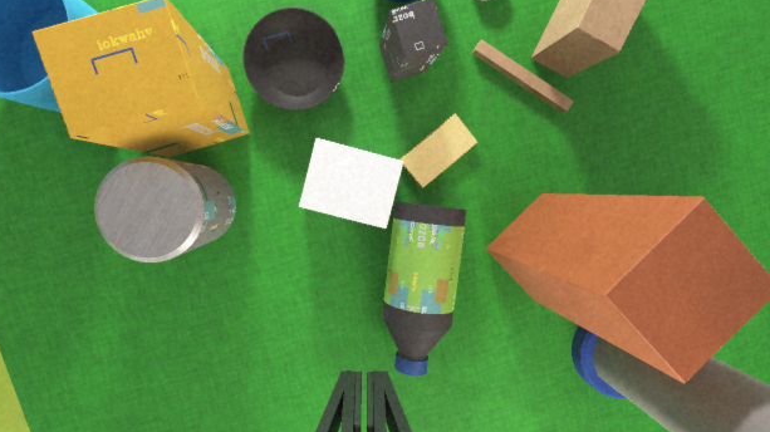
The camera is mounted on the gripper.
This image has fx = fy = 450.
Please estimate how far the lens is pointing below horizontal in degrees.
83°
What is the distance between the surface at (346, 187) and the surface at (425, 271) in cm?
9.6 cm
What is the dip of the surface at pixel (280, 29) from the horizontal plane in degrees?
46°
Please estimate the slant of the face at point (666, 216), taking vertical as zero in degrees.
0°
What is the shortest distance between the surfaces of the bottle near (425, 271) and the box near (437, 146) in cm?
1.4 cm
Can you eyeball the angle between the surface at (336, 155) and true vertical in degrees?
90°
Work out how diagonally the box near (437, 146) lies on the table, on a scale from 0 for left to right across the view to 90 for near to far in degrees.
40°
